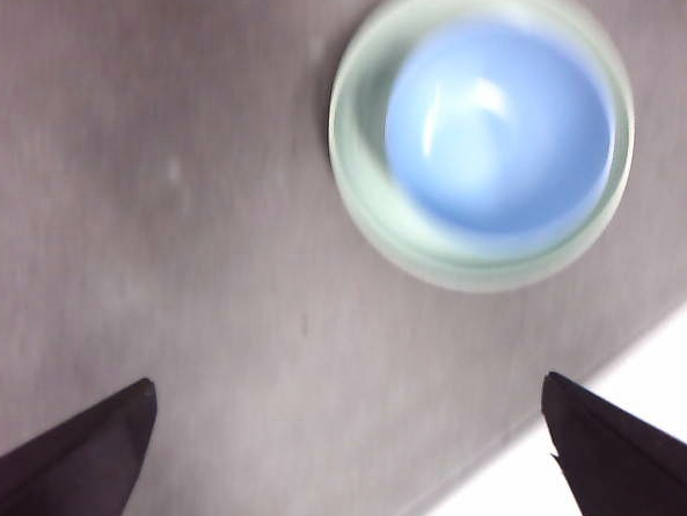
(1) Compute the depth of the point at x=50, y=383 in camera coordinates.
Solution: roughly 349 millimetres
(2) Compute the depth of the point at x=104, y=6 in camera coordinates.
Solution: roughly 346 millimetres
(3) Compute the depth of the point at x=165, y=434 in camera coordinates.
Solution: roughly 355 millimetres
